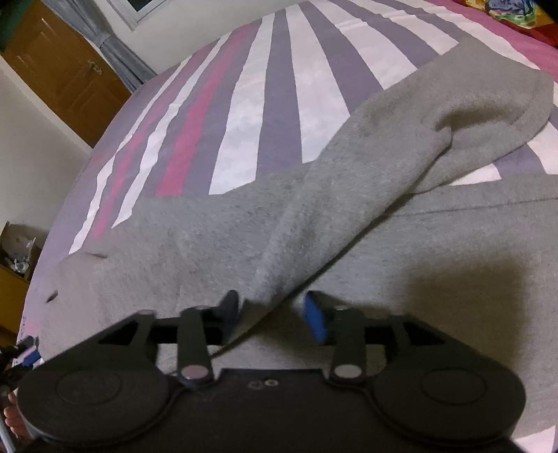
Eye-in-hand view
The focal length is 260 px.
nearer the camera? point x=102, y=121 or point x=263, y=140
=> Point x=263, y=140
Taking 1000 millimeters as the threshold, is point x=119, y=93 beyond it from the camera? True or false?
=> True
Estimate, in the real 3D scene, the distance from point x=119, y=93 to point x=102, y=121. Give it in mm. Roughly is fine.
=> 372 millimeters
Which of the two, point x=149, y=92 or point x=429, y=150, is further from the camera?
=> Point x=149, y=92
